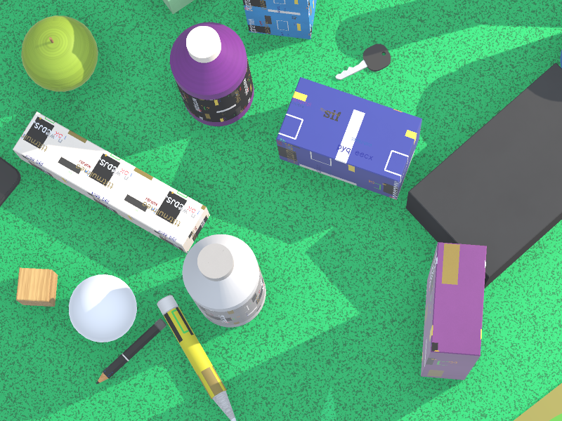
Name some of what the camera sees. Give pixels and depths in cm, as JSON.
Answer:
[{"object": "box", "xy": [500, 179], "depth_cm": 129.8}]

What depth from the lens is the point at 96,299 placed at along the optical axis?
1298 millimetres

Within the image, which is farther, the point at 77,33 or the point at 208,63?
the point at 77,33

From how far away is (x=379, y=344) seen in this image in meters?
1.339

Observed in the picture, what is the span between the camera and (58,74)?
4.448 ft

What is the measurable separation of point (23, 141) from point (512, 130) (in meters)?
0.458

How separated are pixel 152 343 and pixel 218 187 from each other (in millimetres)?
162

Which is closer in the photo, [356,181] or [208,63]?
[208,63]

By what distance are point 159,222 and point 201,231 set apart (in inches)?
2.04

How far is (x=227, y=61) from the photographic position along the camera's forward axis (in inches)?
50.54

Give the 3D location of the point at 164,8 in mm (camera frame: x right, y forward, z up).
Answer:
(-116, 1425, 201)

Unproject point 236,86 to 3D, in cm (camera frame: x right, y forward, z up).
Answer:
(-4.1, 130.7, 11.3)

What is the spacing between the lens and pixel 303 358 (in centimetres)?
133.9

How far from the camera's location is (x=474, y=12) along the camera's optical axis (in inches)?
55.40

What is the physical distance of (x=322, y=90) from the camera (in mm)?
1323

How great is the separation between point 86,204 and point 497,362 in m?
0.418

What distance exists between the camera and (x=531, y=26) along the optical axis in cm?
140.1
